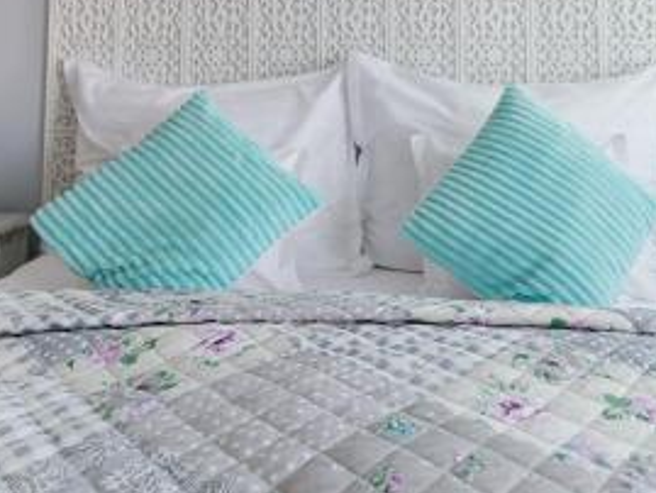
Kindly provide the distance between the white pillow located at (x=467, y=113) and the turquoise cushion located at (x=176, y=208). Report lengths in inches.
around 29.1 in

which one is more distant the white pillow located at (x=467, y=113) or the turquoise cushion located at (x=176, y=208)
the white pillow

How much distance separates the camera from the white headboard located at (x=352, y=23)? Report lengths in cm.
around 211.5 cm

